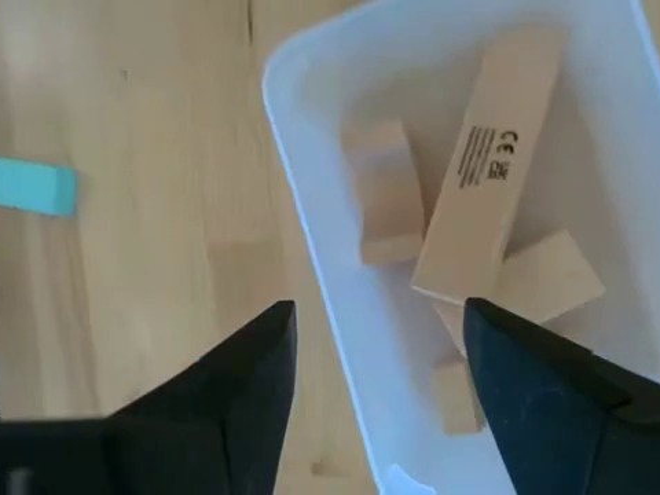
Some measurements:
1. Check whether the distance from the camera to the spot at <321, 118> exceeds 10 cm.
Yes
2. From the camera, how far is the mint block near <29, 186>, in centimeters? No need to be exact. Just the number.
28
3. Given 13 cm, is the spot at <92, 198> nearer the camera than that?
No
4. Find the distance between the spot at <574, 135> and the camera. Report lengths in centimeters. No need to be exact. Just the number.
19
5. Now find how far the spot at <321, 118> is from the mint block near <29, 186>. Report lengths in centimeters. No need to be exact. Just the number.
20
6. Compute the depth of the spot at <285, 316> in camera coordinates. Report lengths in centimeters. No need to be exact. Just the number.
9
